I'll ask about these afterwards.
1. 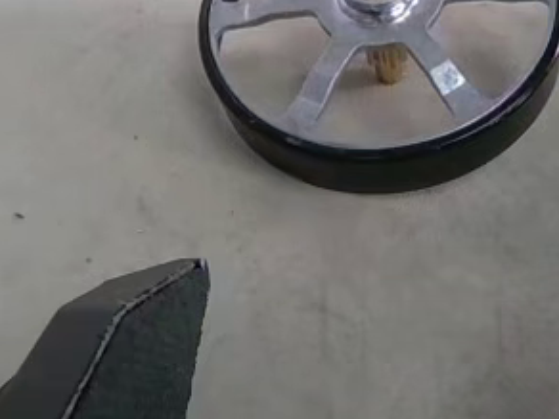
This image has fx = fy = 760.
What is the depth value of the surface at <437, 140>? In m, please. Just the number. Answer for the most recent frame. 0.137
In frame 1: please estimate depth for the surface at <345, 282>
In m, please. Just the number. 0.143
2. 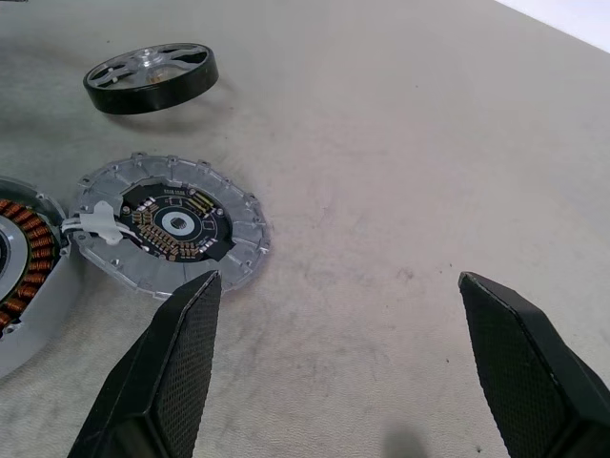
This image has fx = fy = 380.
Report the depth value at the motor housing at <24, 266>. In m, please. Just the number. 0.141
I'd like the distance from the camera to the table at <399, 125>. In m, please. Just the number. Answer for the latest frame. 0.285
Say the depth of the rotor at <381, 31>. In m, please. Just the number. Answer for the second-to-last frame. 0.147
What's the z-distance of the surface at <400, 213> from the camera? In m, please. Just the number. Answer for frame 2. 0.227
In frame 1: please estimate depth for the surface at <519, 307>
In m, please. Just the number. 0.135
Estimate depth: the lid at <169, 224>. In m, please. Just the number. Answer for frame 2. 0.177
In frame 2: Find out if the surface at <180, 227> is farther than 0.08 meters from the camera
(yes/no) yes
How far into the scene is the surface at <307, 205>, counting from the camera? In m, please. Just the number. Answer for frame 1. 0.154
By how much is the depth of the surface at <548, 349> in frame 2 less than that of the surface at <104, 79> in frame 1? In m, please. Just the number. 0.113
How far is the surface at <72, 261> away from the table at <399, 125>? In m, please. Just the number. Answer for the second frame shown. 0.234
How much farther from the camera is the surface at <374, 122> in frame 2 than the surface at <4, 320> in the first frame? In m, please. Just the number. 0.140
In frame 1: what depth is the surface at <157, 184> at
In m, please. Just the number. 0.162
